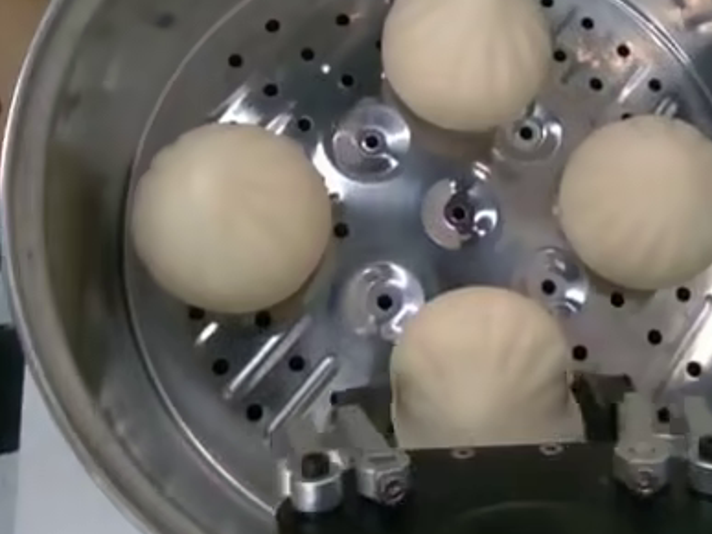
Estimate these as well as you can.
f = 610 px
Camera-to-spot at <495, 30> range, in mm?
About 230mm.
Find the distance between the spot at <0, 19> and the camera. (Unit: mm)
About 1287mm.
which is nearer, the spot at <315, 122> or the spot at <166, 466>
The spot at <166, 466>.
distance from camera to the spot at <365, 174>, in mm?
About 271mm.
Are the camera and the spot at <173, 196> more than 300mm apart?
Nope.
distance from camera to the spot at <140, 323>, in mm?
About 255mm.
